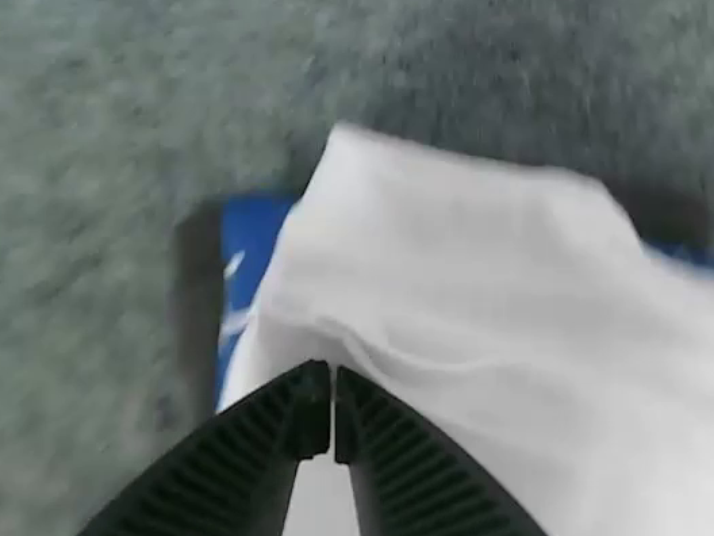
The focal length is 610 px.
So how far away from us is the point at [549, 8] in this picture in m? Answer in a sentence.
In camera coordinates, the point at [549, 8] has a depth of 0.212 meters.
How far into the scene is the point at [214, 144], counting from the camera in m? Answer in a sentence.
The distance between the lens and the point at [214, 144] is 0.200 meters.
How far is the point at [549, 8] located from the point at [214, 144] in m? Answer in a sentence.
In the real scene, the point at [549, 8] and the point at [214, 144] are separated by 0.124 meters, point to point.
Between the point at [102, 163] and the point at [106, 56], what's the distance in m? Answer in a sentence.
The 3D distance between the point at [102, 163] and the point at [106, 56] comes to 0.034 meters.
